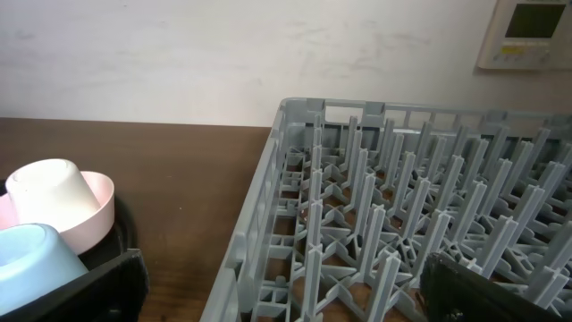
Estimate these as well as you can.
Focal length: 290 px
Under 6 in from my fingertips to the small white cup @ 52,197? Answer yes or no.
no
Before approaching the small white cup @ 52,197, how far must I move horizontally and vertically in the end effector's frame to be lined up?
left 8.8 in; down 3.0 in
